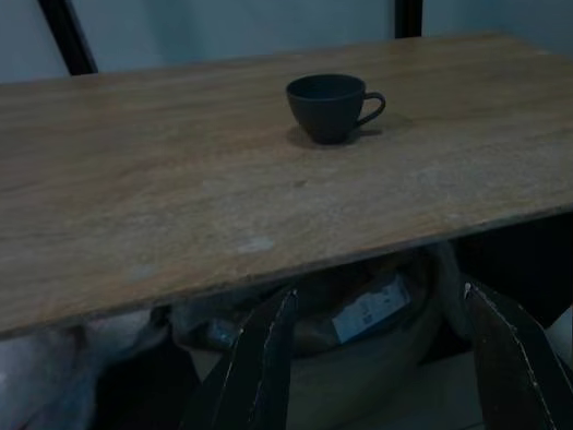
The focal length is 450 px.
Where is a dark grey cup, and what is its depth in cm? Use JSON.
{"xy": [326, 102], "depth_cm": 42.8}
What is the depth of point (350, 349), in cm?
66.2
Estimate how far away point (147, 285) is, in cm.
30.9
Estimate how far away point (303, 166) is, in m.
0.443
